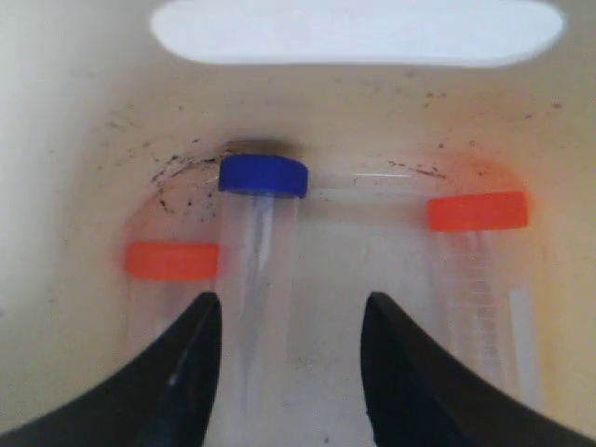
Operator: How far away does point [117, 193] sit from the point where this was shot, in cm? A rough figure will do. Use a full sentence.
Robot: The distance between the lens and point [117, 193] is 16 centimetres.
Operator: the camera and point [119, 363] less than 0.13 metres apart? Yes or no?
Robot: No
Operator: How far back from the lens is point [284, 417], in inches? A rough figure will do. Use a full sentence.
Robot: From the lens, point [284, 417] is about 7 inches away.
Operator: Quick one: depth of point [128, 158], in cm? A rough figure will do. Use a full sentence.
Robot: Relative to the camera, point [128, 158] sits at a depth of 15 centimetres.
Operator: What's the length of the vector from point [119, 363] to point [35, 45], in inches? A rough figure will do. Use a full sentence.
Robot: The direct distance between point [119, 363] and point [35, 45] works out to 5 inches.
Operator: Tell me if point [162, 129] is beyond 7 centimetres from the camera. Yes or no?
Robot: Yes
